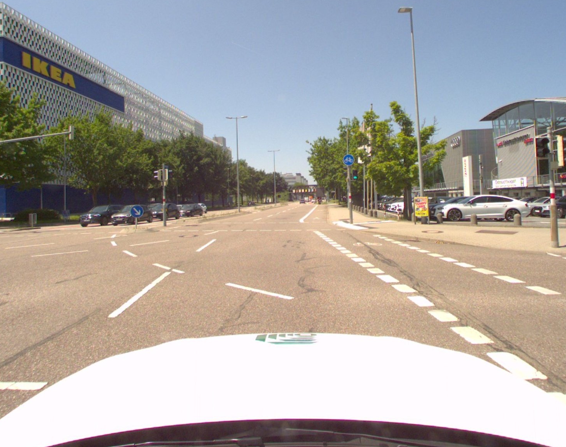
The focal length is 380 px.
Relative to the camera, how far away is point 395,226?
666 inches

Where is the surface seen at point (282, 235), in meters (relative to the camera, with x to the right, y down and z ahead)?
(-0.02, 0.43, 15.31)

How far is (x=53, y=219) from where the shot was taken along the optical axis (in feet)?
141

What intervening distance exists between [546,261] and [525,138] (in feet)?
132

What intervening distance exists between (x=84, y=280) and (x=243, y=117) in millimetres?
33961

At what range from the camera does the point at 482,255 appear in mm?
9232

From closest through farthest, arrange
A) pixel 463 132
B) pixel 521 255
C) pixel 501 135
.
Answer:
pixel 521 255, pixel 501 135, pixel 463 132

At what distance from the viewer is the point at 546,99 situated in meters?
35.1

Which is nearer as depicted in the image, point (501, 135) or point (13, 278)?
point (13, 278)

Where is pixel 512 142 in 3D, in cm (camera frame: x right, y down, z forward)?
(2719, -951, 4399)

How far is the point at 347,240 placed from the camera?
513 inches

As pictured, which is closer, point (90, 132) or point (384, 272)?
point (384, 272)

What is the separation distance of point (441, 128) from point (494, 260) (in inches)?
520

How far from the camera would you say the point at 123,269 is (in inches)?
324

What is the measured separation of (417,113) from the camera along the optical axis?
56.2ft

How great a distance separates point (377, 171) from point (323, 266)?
14.3 meters

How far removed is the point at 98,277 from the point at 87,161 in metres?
42.1

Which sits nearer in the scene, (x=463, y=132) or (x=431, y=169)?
(x=431, y=169)

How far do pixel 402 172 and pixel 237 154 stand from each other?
2315cm

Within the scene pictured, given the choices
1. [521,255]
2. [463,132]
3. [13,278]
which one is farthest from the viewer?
[463,132]

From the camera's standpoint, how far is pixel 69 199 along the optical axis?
63.2m

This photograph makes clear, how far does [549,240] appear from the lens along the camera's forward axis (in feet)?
37.0

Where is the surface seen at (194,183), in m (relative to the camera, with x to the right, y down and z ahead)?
(-17.95, -8.14, 75.56)
